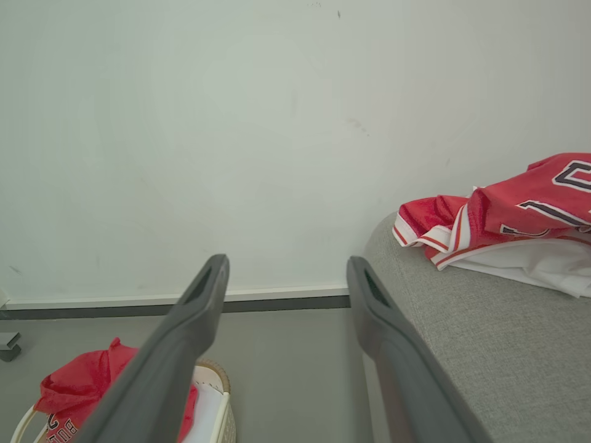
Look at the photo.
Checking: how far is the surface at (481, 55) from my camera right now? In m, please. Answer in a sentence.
From the lens, the surface at (481, 55) is about 0.473 m away.
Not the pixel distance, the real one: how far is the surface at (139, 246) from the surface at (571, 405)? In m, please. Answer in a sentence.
The actual distance between the surface at (139, 246) and the surface at (571, 405) is close to 0.756 m.
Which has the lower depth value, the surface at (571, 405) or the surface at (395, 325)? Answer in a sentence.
Out of the surface at (571, 405) and the surface at (395, 325), closest to the camera is the surface at (395, 325).
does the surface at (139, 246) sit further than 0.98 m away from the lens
no
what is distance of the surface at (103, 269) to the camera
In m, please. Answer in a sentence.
The surface at (103, 269) has a depth from the camera of 0.739 m.
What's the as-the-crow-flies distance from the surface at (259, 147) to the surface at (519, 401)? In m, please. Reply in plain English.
Straight-line distance, the surface at (259, 147) to the surface at (519, 401): 0.506 m.
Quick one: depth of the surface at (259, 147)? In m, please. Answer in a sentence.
The distance between the lens and the surface at (259, 147) is 0.566 m.
